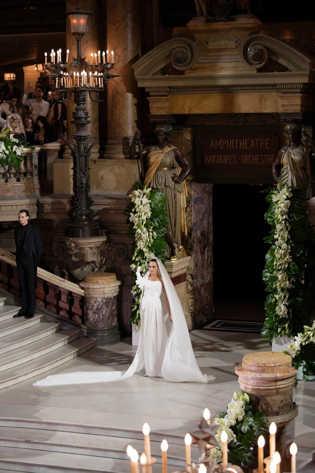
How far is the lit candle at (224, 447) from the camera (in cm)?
677.1
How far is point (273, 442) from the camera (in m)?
6.791
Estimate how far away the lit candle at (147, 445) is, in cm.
643.7
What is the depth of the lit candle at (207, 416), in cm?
699.5
